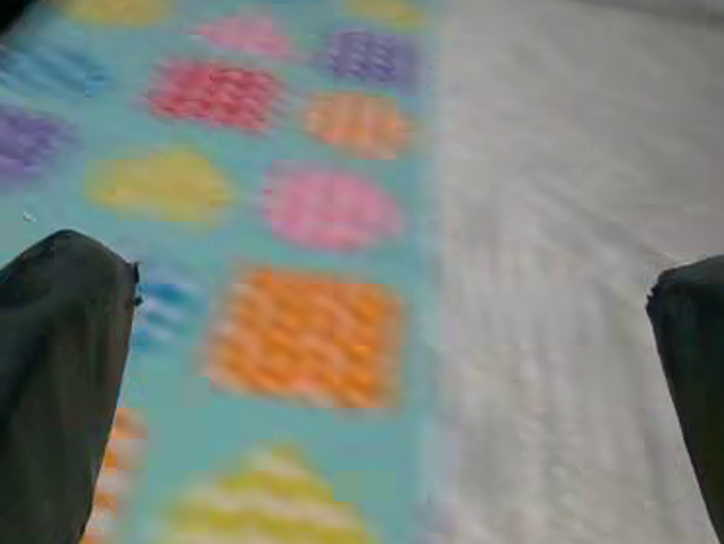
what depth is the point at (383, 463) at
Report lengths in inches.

About 20.6 in.

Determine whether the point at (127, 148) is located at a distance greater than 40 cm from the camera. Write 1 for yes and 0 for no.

1

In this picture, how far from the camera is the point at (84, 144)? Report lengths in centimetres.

About 74.9 cm.

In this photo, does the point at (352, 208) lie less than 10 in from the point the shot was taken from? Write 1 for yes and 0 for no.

0

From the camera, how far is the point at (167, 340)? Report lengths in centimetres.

About 57.7 cm.

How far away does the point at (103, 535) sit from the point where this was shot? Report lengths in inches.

About 17.8 in.

